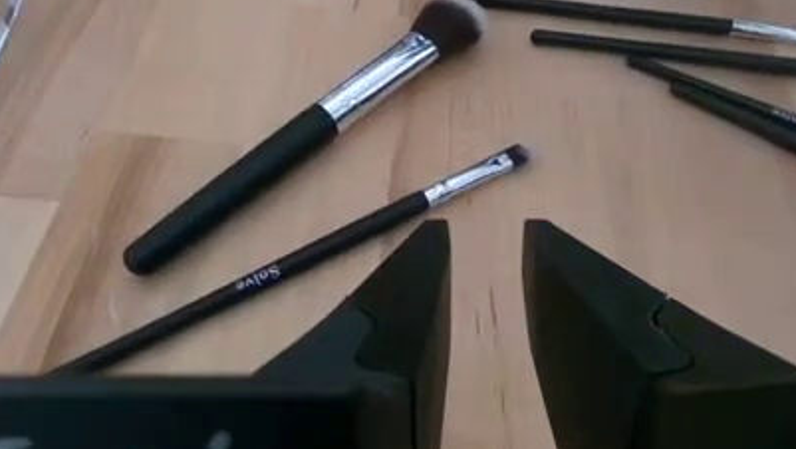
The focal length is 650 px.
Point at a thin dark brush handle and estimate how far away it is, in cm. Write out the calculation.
Pixel: (308, 134)
Edges: (129, 267), (328, 118)
Size in pixels = sqrt((328 - 129)^2 + (267 - 118)^2) = 249 px
True size ≈ 6.7 cm
Depth = focal length * true size / size in pixels = 650 * 6.7 / 249 = 17.5 cm
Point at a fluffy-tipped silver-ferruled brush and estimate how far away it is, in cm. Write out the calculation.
Pixel: (449, 26)
Edges: (128, 265), (476, 4)
Size in pixels = sqrt((476 - 128)^2 + (265 - 4)^2) = 435 px
True size ≈ 13.4 cm
Depth = focal length * true size / size in pixels = 650 * 13.4 / 435 = 20.0 cm
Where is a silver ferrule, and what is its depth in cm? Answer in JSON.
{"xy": [409, 56], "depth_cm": 21.1}
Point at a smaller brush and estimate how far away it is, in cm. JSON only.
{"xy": [709, 56], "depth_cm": 23.1}
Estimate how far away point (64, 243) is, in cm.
17.2
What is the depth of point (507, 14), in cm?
24.1
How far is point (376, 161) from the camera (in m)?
0.196
